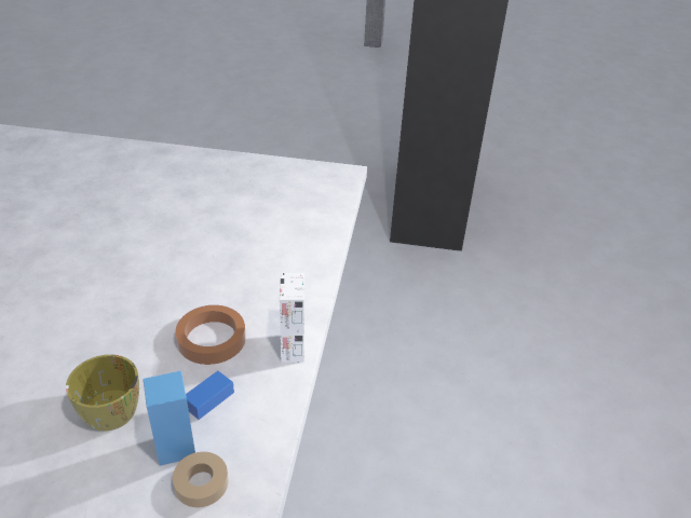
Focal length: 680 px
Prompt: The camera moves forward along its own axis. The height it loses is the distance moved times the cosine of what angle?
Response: 51°

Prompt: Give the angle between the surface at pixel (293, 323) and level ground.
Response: 90°

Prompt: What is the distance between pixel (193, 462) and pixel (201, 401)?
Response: 9.1 cm

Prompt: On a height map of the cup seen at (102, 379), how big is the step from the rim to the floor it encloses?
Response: 5.8 cm

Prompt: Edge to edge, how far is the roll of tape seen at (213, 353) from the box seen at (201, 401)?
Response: 3.5 cm

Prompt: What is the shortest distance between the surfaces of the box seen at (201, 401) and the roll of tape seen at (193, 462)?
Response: 6.5 cm

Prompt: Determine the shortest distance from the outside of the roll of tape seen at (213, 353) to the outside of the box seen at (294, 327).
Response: 5.6 cm

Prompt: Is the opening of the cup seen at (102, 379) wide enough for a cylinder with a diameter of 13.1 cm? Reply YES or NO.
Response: NO

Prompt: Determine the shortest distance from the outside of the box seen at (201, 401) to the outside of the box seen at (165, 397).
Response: 1.7 cm

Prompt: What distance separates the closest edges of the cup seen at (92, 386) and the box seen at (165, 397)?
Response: 3.7 cm

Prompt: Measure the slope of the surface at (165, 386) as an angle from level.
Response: 0°

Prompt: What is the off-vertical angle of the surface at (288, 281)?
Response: 90°

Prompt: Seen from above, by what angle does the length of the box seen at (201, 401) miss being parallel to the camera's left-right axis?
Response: 50°

